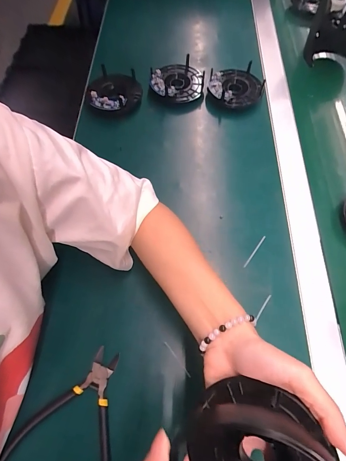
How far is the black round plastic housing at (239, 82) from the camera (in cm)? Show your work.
Opposite edges: (207, 85), (264, 85)
True size ≈ 10.3 cm
Size in the image = 264 - 207 = 57 px
Focal length ≈ 270 px
Depth = focal length × true size / size in the image = 270 × 10.3 / 57 = 48.8 cm
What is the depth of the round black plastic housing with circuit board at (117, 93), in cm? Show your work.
Opposite edges: (86, 91), (142, 91)
True size ≈ 10.2 cm
Size in the image = 142 - 86 = 56 px
Depth = focal length × true size / size in the image = 270 × 10.2 / 56 = 49.2 cm
